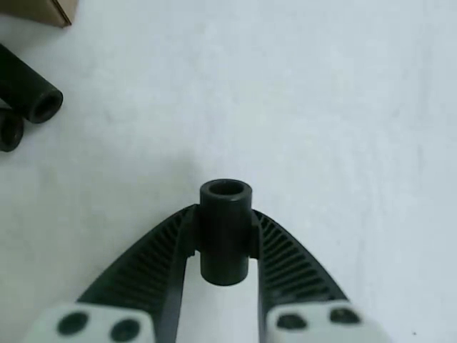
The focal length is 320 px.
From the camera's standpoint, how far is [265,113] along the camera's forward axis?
0.16 meters

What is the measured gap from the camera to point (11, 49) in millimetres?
150

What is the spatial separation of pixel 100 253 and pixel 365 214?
0.403 ft

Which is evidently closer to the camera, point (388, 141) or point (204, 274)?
point (204, 274)

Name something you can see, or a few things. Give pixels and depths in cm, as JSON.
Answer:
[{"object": "black sleeve", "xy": [225, 207], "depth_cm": 11.3}]

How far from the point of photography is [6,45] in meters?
0.15

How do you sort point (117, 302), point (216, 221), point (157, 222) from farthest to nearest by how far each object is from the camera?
point (157, 222) > point (216, 221) > point (117, 302)

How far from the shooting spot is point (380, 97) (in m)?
0.16

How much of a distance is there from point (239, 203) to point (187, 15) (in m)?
0.10

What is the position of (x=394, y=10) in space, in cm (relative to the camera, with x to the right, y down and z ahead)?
(8.4, -8.5, 17.1)

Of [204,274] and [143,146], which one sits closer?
[204,274]

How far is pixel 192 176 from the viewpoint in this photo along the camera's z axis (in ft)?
0.49

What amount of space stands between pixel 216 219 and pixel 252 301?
5.2 centimetres

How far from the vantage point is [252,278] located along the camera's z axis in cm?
14.5

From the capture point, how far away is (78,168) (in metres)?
0.14

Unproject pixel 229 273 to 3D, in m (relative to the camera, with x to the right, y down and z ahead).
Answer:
(-0.002, 0.038, 0.121)

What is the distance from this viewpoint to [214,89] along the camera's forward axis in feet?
0.51

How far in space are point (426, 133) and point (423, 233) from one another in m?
0.05
